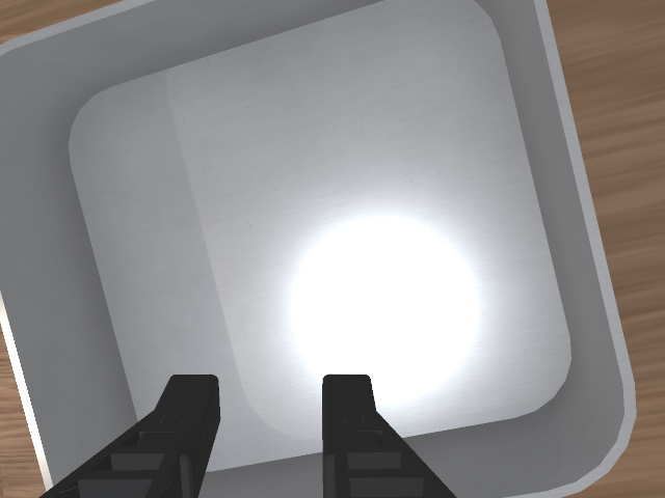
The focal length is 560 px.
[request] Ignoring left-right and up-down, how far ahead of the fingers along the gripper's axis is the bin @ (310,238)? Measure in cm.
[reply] around 20.2 centimeters
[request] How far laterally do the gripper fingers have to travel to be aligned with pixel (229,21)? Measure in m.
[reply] 0.034 meters to the left
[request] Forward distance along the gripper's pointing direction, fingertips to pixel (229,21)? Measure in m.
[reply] around 0.196 meters
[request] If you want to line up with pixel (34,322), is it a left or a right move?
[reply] left
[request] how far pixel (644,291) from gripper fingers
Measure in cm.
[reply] around 25.2 centimeters
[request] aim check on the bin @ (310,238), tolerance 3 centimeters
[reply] yes
